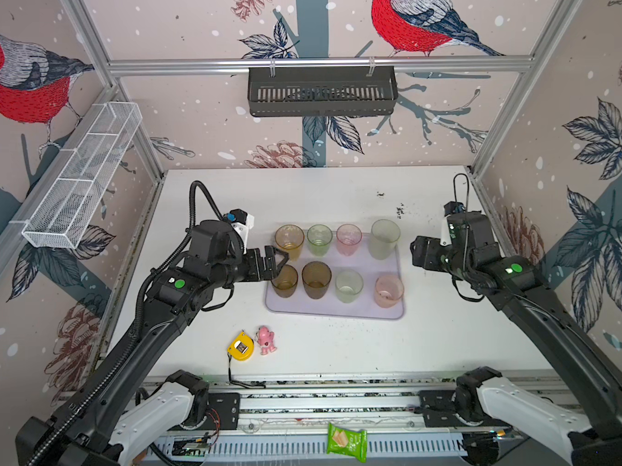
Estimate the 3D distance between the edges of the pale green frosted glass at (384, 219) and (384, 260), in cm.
13.8
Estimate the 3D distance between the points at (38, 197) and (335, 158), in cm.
87.6
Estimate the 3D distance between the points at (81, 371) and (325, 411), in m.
0.617
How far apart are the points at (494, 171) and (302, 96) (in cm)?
74.6
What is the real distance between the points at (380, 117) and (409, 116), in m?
0.094
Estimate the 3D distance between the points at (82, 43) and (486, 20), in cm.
105.5
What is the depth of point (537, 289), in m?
0.498
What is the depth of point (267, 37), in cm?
91.6
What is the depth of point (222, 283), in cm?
61.1
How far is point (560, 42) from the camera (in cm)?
87.2
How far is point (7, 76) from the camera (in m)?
0.658
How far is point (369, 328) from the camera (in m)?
0.862
